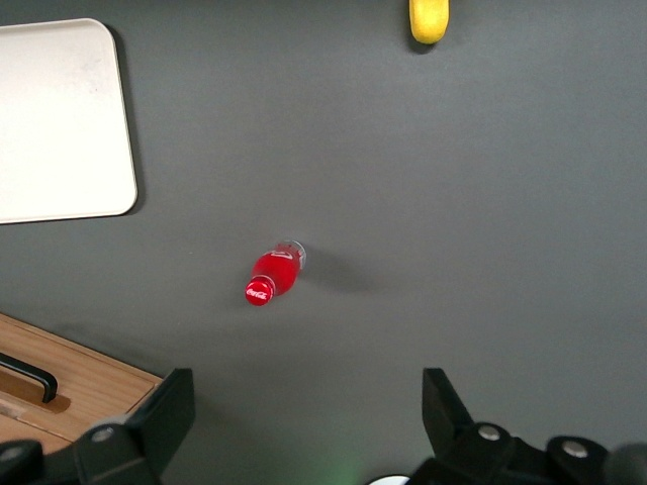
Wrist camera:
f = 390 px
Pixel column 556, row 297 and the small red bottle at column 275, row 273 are 423 mm apart.
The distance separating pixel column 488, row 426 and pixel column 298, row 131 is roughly 505 mm.
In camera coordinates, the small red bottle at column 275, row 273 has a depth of 442 mm.
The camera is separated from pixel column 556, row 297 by 574 mm.
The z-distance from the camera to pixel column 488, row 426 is 96 mm.
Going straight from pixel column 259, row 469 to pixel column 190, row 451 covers 118 mm.
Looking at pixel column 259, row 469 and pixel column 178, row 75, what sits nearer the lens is pixel column 178, row 75.
